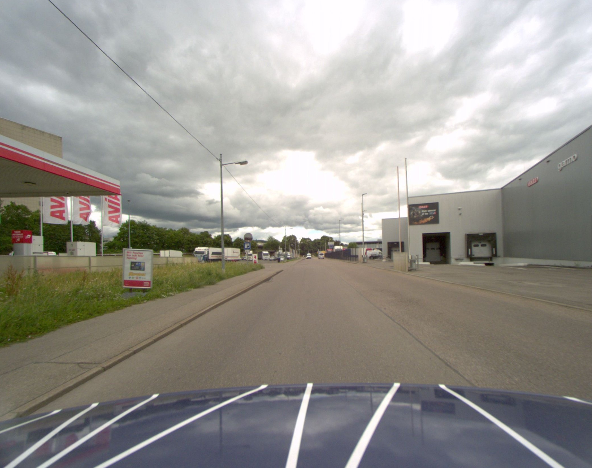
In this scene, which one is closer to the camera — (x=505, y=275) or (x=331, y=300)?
(x=331, y=300)

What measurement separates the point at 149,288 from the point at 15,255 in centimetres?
642

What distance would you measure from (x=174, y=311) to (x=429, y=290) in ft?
31.0

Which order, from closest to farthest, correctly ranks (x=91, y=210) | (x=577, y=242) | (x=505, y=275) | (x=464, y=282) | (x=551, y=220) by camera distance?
1. (x=464, y=282)
2. (x=505, y=275)
3. (x=577, y=242)
4. (x=551, y=220)
5. (x=91, y=210)

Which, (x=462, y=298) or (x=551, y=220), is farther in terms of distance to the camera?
(x=551, y=220)

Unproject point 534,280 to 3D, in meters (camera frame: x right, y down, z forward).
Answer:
(11.74, 2.27, 11.79)

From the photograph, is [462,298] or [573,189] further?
[573,189]

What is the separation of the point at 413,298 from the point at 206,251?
5854cm

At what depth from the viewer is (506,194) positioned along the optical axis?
106 feet

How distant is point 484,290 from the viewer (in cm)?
920

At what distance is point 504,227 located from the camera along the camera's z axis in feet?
105

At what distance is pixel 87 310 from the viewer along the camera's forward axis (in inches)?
254

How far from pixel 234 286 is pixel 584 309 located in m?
12.7

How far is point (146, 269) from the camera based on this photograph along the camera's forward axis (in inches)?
338

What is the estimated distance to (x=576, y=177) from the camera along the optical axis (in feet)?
58.8

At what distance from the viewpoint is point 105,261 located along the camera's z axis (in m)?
14.3

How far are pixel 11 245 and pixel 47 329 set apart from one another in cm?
803

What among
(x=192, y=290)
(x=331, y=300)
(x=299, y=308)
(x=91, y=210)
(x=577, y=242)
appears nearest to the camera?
(x=299, y=308)

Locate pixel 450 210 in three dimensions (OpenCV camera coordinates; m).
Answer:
(21.66, -3.12, 34.91)

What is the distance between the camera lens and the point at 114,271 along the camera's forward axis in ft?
42.3

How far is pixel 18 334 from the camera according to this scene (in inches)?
192

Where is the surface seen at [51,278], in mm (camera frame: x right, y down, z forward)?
(-9166, 1701, 10140)

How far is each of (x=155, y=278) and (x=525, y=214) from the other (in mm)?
33956
